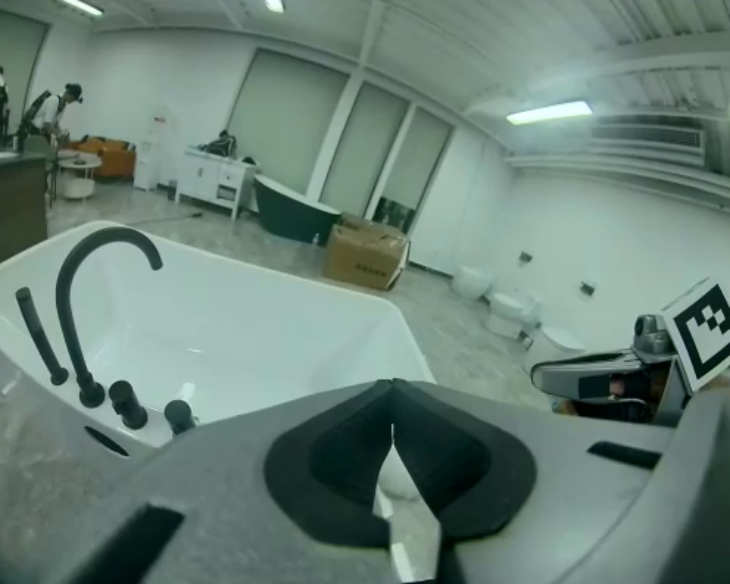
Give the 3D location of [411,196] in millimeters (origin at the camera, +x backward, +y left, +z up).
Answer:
(-3501, -775, 1622)

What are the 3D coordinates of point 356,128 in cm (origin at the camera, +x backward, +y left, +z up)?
(-296.1, 16.8, 254.5)

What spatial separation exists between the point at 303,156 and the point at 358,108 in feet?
3.783

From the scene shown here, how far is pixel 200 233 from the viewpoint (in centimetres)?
214.7

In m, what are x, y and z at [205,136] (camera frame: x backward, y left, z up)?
(-2.585, 2.523, 2.326)

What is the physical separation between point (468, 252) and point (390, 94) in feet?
10.057

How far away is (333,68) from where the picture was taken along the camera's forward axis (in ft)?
7.946

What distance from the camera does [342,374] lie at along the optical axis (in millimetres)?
1018

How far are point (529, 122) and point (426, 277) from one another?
2900 mm

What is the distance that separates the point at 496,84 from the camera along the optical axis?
1.798m

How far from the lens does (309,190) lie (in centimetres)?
327.1

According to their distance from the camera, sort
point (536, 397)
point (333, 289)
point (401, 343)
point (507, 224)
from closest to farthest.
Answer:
point (401, 343)
point (333, 289)
point (536, 397)
point (507, 224)

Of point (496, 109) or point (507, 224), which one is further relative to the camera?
point (507, 224)

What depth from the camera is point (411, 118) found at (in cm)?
285.4

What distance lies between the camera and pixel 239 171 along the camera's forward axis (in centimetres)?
254.5

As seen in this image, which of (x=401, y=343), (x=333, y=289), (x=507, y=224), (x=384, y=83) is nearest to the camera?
(x=401, y=343)

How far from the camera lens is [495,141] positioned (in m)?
3.000

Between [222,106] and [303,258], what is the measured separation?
2796mm

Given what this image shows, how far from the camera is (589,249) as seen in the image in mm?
1943

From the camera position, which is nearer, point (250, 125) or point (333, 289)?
point (333, 289)

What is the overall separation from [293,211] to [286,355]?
7.310 ft

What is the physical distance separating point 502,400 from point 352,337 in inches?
53.53

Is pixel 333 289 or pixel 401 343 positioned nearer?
pixel 401 343
